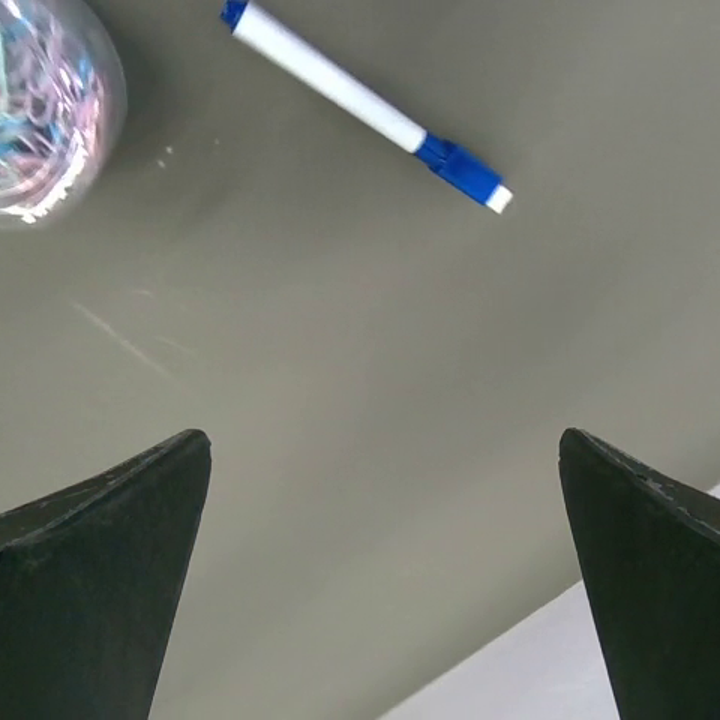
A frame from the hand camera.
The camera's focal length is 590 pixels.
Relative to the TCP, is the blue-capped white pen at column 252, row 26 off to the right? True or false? False
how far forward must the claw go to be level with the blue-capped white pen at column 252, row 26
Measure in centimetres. Roughly 11 centimetres
